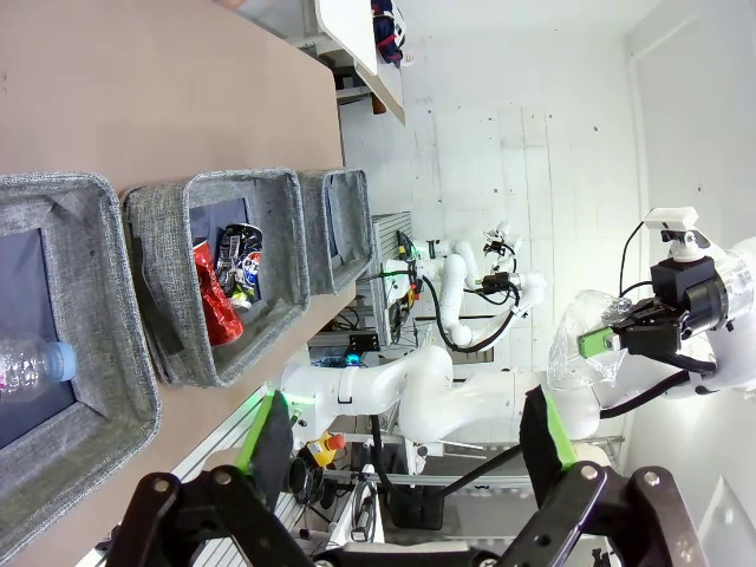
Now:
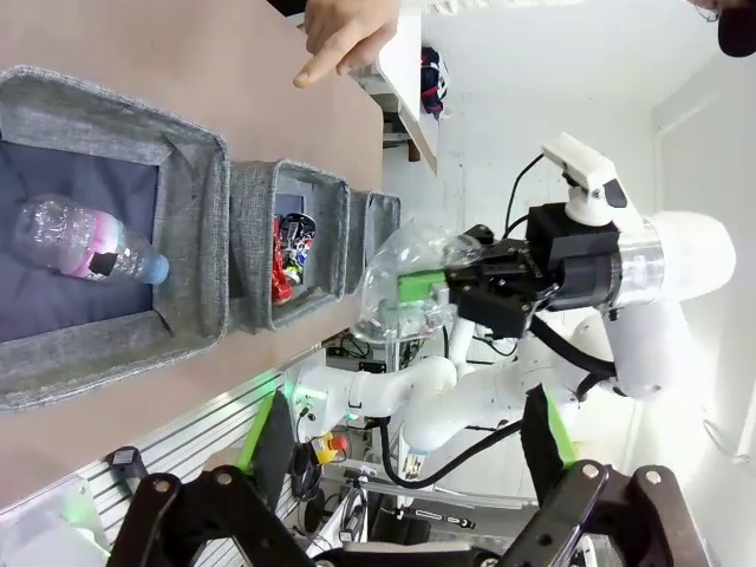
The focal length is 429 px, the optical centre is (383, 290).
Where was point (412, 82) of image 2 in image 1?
[364, 34]
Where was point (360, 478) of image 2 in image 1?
[366, 469]
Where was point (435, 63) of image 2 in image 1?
[388, 11]
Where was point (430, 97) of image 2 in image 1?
[387, 46]
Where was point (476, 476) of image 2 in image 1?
[485, 426]
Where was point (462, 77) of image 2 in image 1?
[420, 21]
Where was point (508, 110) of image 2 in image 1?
[472, 49]
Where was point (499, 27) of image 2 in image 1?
out of view
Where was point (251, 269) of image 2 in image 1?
[180, 323]
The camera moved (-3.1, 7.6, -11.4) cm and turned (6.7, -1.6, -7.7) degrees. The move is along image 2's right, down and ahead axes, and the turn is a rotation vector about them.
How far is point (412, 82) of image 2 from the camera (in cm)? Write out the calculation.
Same point in image 1: (364, 34)
Lens distortion: too large to triangulate
Depth by eye ≈ 156.0 cm
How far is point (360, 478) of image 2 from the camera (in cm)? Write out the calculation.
Same point in image 1: (366, 469)
Lens distortion: too large to triangulate
Depth by eye ≈ 125.8 cm
